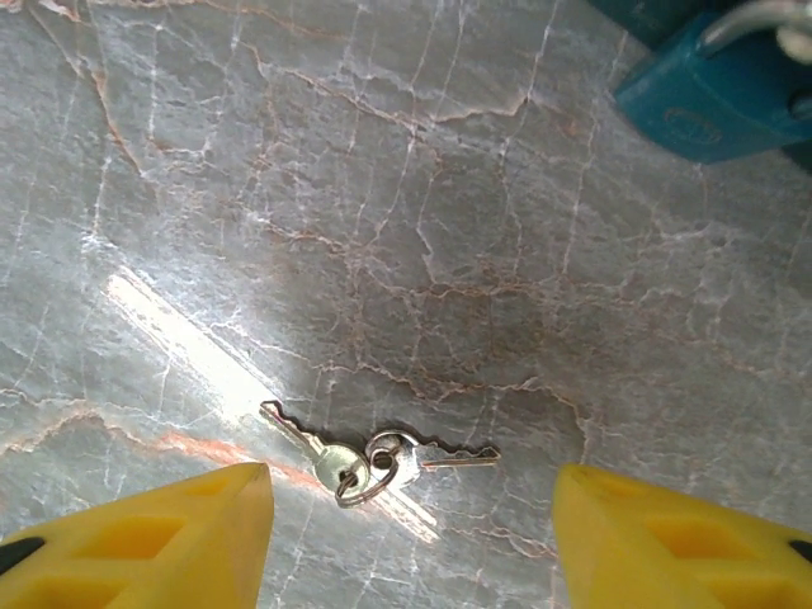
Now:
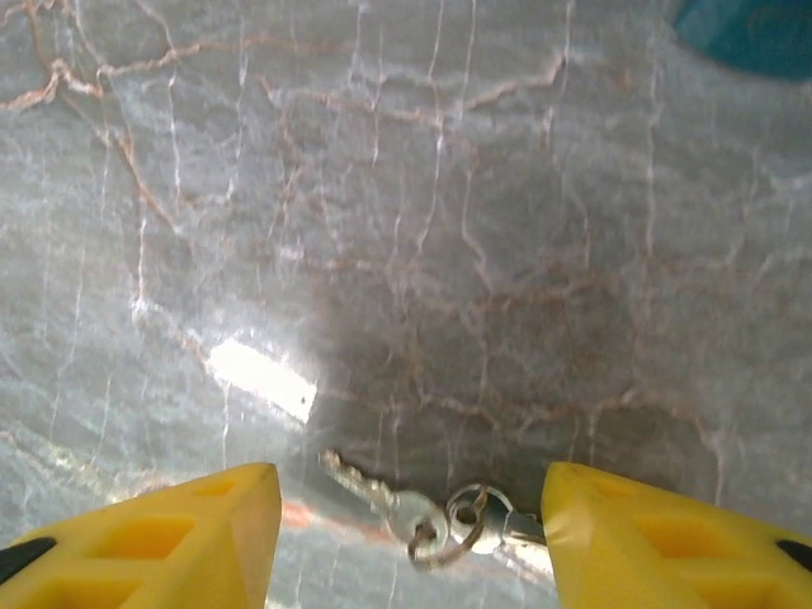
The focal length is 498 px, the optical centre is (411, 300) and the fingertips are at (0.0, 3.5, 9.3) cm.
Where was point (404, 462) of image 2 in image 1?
[333, 416]
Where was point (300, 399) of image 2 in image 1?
[245, 350]
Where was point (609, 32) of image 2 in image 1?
[565, 86]
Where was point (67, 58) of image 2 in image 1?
out of view
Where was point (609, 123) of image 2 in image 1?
[552, 161]
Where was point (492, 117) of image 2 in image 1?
[459, 134]
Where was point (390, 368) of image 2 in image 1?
[333, 334]
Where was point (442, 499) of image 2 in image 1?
[363, 448]
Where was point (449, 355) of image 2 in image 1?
[388, 330]
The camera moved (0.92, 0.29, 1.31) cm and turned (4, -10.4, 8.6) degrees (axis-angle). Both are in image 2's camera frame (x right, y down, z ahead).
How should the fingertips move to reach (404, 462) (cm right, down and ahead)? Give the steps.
Same point in image 1: (333, 416)
Lens distortion: small
Without the rotation = (333, 416) rotated by (-4, 10.4, -8.6) degrees = (444, 456)
Shift in x = 444 - 404 = 40 px
Pixels from centre = 444 - 411 = 33 px
Depth = (focal length × move right - pixels from centre × move ahead) / shift = (498 × 0.92 - 33 × 1.31) / 40 = (458.16 - 43.23) / 40 = 414.93 / 40 = 10.4 cm
Right of the camera = (x - centre x) × depth / focal length = (404 - 411) × 10.4 / 498 = -0.1 cm
Down from the camera = (y - centre y) × depth / focal length = (462 - 300) × 10.4 / 498 = 3.4 cm
Offset = (right, down, depth) - fingertips = (-0.1, 3.4, 10.4) - (0.0, 3.5, 9.3) = (-0.1, -0.1, 1.1) cm
Between the fingers? maybe
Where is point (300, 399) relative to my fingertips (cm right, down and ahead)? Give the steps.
Same point in image 1: (245, 350)
Lens distortion: small
Without the rotation = (245, 350) rotated by (-4, 10.4, -8.6) degrees = (351, 400)
Shift in x = 351 - 300 = 51 px
Pixels from centre = 351 - 411 = -60 px
Depth = (focal length × move right - pixels from centre × move ahead) / shift = (498 × 0.92 - (-60) × 1.31) / 51 = (458.16 - (-78.6)) / 51 = 536.76 / 51 = 10.5 cm
Right of the camera = (x - centre x) × depth / focal length = (300 - 411) × 10.5 / 498 = -2.3 cm
Down from the camera = (y - centre y) × depth / focal length = (399 - 300) × 10.5 / 498 = 2.1 cm
Offset = (right, down, depth) - fingertips = (-2.3, 2.1, 10.5) - (0.0, 3.5, 9.3) = (-2.3, -1.4, 1.2) cm
Between the fingers? no
